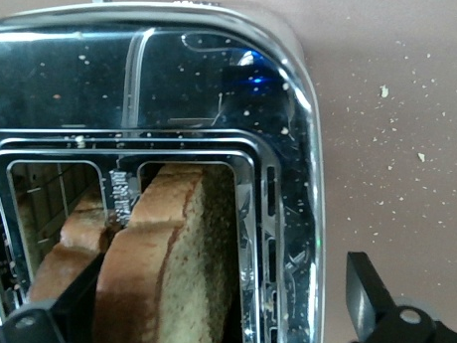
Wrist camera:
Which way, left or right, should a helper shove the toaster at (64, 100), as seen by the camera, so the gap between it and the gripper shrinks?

right

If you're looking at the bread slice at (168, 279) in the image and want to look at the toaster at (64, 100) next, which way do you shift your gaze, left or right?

left

